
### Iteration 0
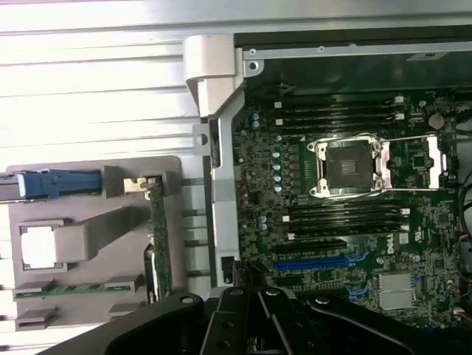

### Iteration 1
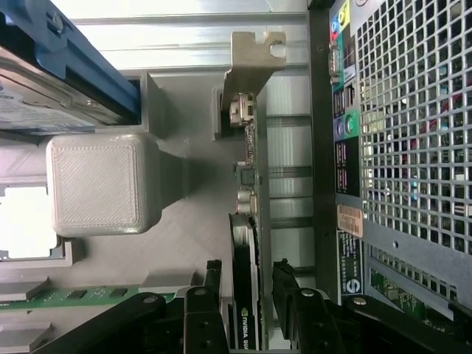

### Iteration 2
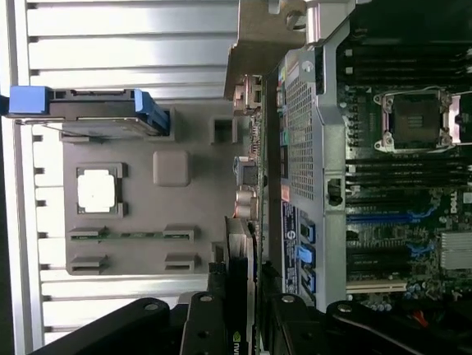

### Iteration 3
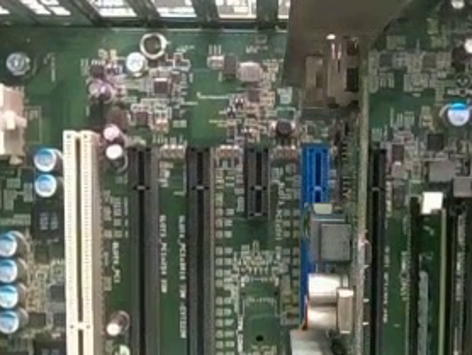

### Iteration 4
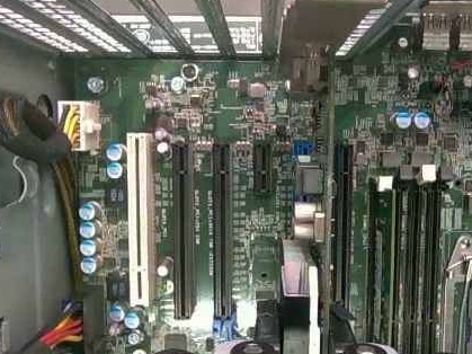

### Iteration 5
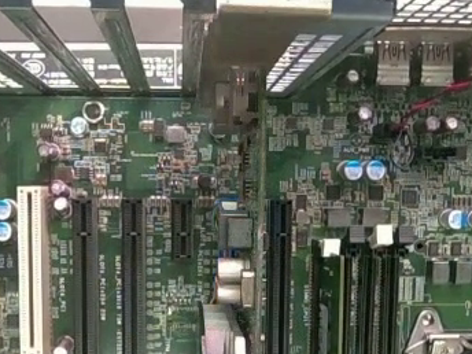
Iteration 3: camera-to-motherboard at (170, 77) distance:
245 mm
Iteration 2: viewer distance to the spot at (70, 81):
391 mm
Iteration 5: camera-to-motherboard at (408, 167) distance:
238 mm
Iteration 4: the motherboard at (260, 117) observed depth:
229 mm
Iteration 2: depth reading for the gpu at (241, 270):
135 mm
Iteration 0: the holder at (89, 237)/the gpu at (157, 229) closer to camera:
The holder
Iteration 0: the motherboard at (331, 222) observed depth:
361 mm
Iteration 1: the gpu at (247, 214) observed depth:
152 mm
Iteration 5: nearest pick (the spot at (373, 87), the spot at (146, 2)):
The spot at (146, 2)
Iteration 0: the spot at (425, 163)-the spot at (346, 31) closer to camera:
The spot at (346, 31)
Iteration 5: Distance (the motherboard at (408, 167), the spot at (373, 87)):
37 mm
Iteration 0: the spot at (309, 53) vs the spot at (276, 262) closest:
The spot at (309, 53)
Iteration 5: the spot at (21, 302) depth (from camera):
212 mm
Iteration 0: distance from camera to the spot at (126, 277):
364 mm
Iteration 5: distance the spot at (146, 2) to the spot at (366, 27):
52 mm
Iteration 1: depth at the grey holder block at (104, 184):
78 mm
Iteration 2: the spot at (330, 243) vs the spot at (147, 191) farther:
The spot at (147, 191)
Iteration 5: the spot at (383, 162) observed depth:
237 mm
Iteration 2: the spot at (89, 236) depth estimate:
367 mm
